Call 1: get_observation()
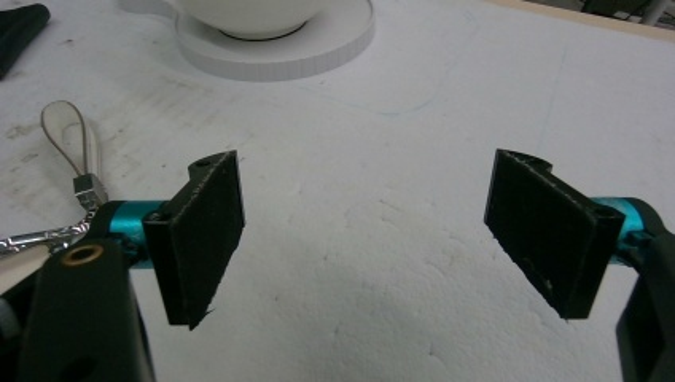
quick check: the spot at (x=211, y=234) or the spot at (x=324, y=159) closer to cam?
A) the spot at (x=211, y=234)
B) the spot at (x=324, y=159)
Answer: A) the spot at (x=211, y=234)
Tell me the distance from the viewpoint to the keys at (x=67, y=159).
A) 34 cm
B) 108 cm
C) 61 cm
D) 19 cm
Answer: D) 19 cm
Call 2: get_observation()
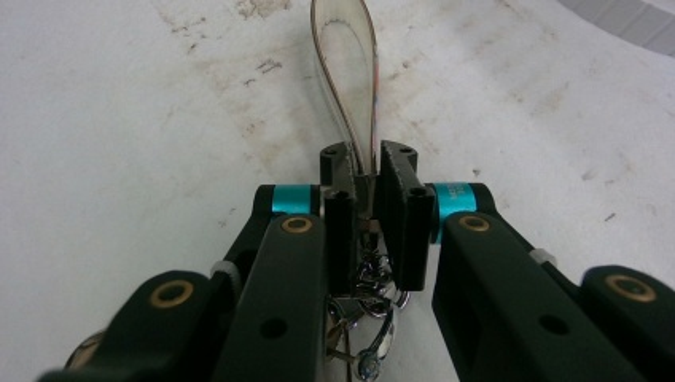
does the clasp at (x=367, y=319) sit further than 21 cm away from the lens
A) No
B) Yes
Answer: A) No
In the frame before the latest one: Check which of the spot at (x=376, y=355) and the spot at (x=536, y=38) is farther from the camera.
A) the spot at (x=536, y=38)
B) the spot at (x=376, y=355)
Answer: A) the spot at (x=536, y=38)
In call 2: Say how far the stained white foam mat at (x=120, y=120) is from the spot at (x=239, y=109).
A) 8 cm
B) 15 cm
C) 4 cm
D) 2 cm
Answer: C) 4 cm
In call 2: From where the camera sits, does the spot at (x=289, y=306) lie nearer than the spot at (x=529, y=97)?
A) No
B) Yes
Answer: B) Yes
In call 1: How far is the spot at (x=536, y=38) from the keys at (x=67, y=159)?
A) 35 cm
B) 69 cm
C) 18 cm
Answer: A) 35 cm
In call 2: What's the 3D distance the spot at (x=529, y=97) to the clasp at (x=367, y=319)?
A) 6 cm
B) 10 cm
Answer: B) 10 cm
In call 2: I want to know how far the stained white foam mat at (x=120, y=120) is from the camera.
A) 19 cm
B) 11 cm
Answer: B) 11 cm
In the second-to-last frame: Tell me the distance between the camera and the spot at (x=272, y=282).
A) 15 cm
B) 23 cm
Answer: A) 15 cm
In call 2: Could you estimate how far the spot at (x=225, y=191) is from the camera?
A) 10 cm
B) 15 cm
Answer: A) 10 cm
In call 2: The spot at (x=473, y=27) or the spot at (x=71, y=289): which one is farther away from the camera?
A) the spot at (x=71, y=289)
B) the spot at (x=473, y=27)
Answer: B) the spot at (x=473, y=27)
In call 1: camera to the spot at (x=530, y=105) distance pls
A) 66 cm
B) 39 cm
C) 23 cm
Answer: C) 23 cm
